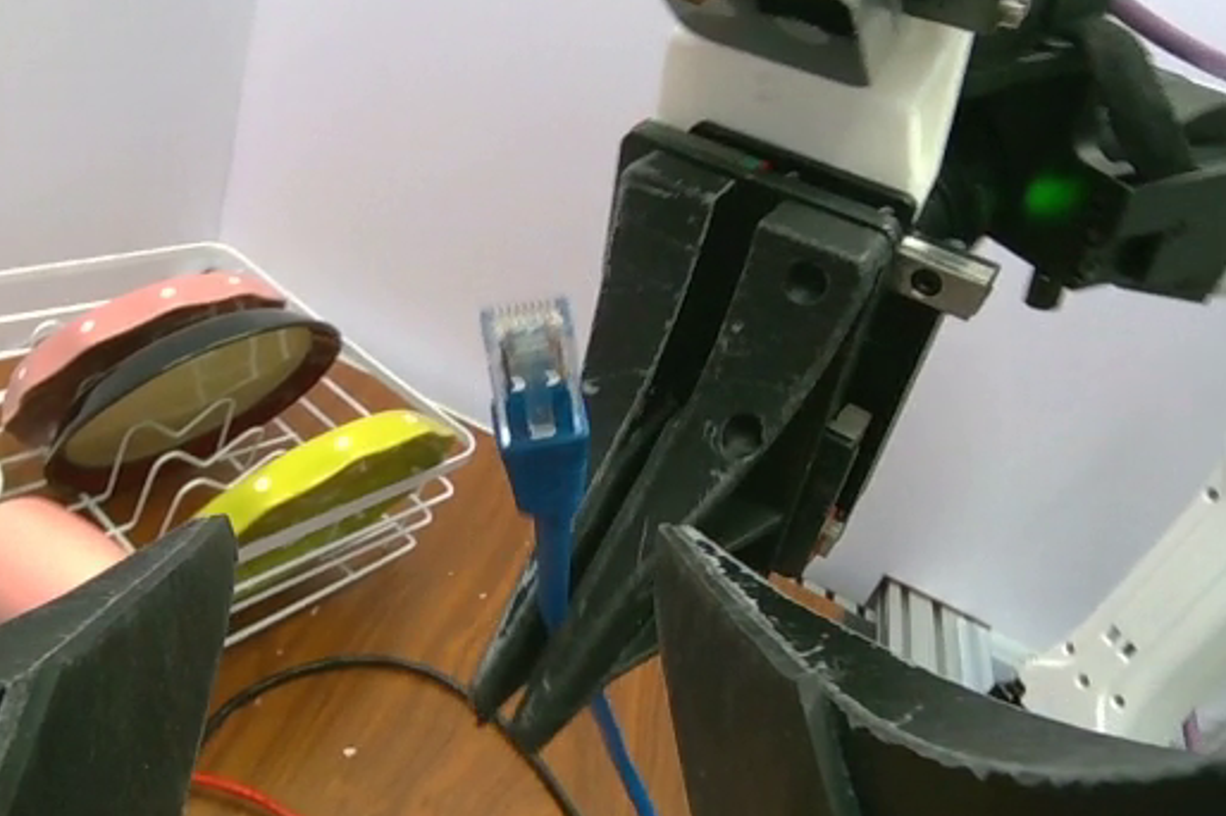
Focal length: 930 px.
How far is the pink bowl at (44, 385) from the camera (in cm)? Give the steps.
Physical size ~ 16.9 cm
Opposite edges: (1, 415), (244, 273)
Apparent size = sqrt((244 - 1)**2 + (415 - 273)**2) = 281 px
Distance from the camera = focal length * physical size / apparent size = 930 * 16.9 / 281 = 55.9 cm
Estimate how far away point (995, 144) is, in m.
0.263
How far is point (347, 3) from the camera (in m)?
0.827
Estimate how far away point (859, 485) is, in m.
0.221
